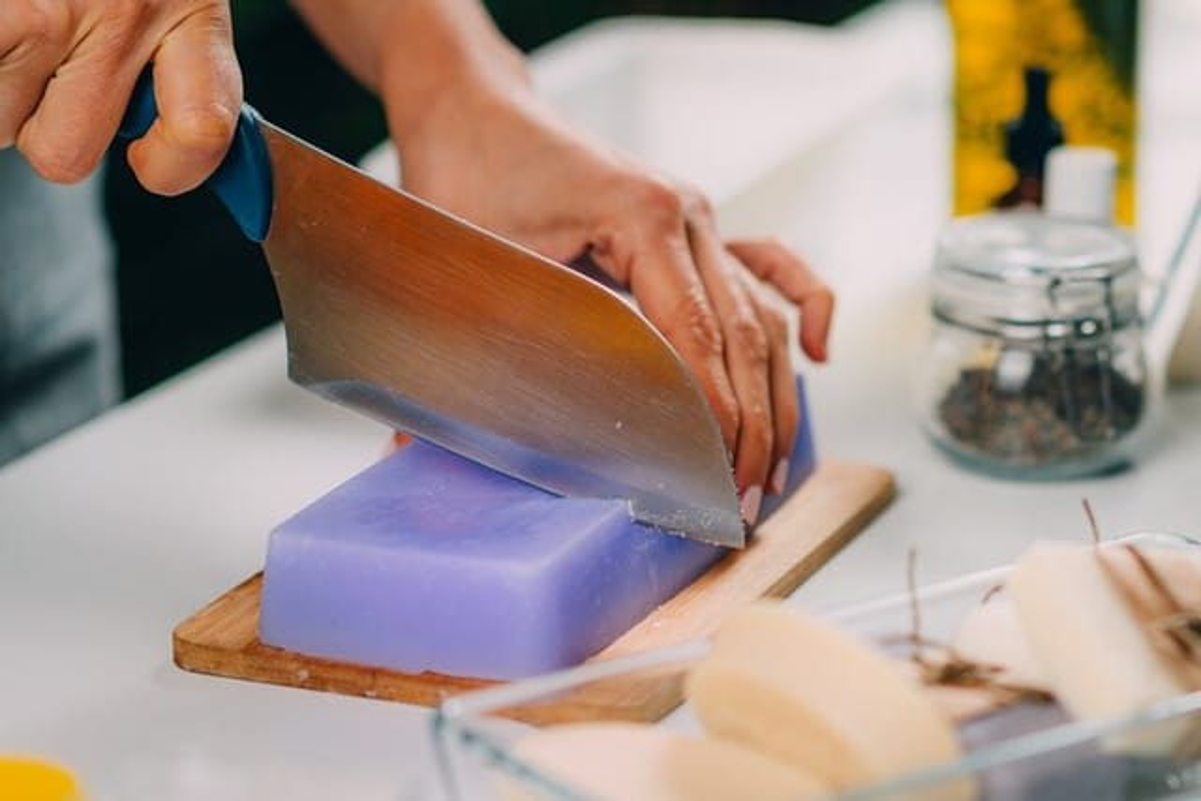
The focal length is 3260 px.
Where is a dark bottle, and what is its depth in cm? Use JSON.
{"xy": [1031, 143], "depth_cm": 142.0}
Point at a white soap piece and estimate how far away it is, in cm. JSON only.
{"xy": [1093, 642], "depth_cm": 91.5}
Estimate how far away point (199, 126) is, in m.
1.107
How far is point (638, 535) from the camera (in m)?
1.105
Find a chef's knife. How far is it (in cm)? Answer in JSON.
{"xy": [470, 338], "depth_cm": 112.9}
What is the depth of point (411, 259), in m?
1.130
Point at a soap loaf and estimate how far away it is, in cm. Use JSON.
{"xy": [470, 571], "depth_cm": 106.1}
